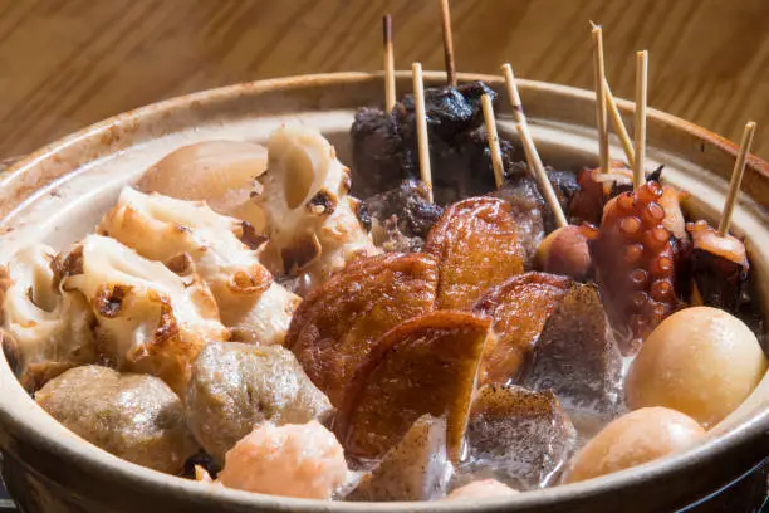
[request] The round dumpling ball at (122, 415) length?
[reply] around 5.0 centimetres
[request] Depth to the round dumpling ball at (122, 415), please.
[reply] around 39.8 centimetres
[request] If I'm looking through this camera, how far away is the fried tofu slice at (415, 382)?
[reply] around 40.4 centimetres
